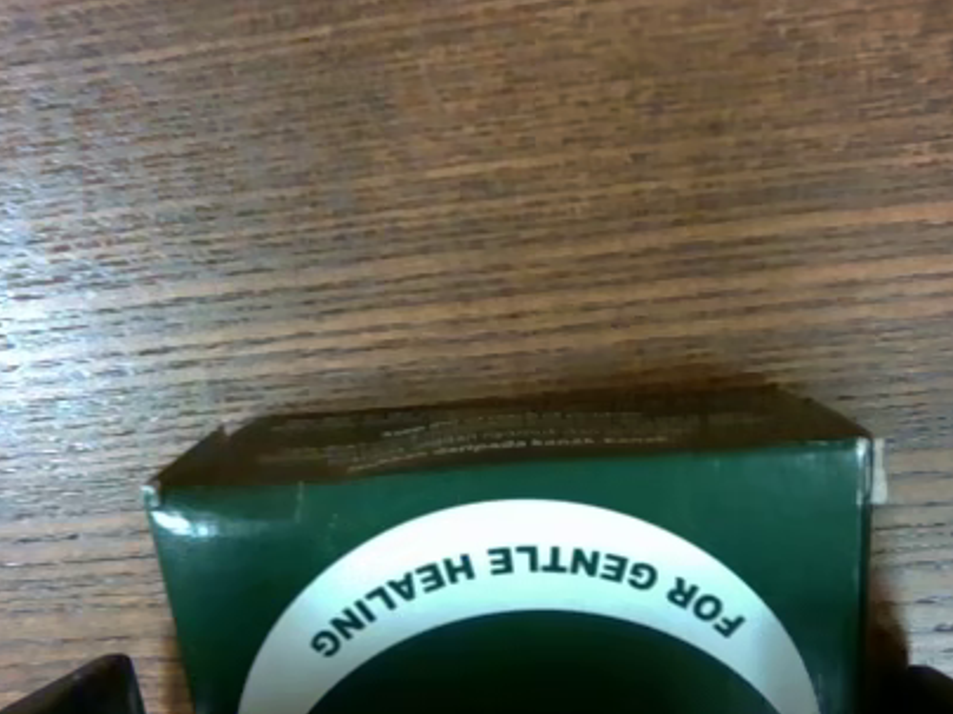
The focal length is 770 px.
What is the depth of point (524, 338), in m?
0.089
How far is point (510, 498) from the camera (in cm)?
6.6
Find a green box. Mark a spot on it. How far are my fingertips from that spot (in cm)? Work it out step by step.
Where the fingertips would meet: pixel (527, 697), depth ≈ 9.5 cm
Green box: pixel (517, 599), depth ≈ 6.8 cm
Ahead = object depth - fingertip depth = 6.8 - 9.5 = -2.7 cm
Right of the fingertips ≈ -0.1 cm
Down from the fingertips ≈ -1.9 cm
Straight-line distance = √(ahead² + right² + down²) = √((-2.7)² + (-0.1)² + (-1.9)²) = 3.3 cm
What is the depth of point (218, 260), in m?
0.088
